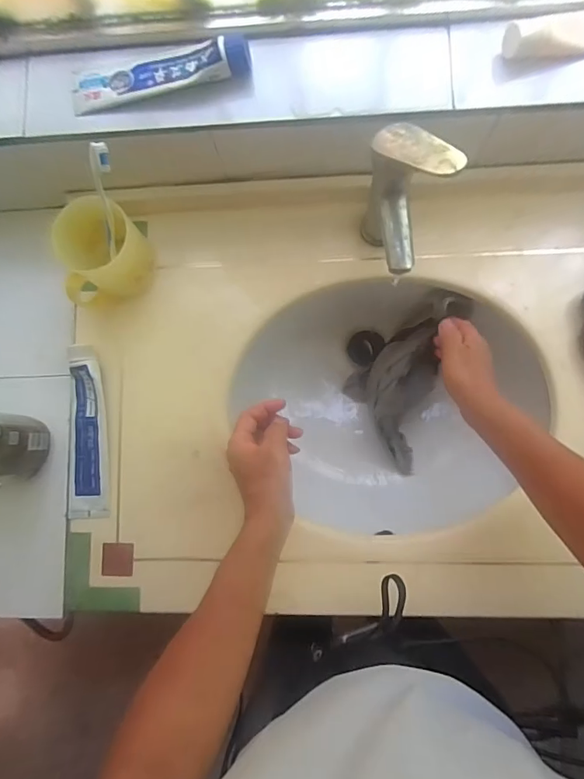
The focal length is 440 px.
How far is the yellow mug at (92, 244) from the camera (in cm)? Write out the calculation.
Endpoints: (95, 195), (95, 302)
Real size ≈ 13.0 cm
Apparent size = 302 - 195 = 107 px
Depth = focal length * real size / apparent size = 440 * 13.0 / 107 = 53.5 cm
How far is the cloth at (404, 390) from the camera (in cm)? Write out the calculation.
Endpoints: (464, 295), (398, 471)
Real size ≈ 27.8 cm
Apparent size = sqrt((464 - 398)^2 + (471 - 295)^2) = 188 px
Depth = focal length * real size / apparent size = 440 * 27.8 / 188 = 65.1 cm
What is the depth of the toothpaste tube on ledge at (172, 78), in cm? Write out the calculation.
Endpoints: (72, 95), (249, 52)
Real size ≈ 18.9 cm
Apparent size = sqrt((249 - 72)^2 + (95 - 52)^2) = 182 px
Depth = focal length * real size / apparent size = 440 * 18.9 / 182 = 45.7 cm
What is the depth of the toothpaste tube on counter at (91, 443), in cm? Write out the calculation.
Endpoints: (89, 347), (88, 518)
Real size ≈ 21.7 cm
Apparent size = sqrt((89 - 88)^2 + (518 - 347)^2) = 171 px
Depth = focal length * real size / apparent size = 440 * 21.7 / 171 = 55.8 cm
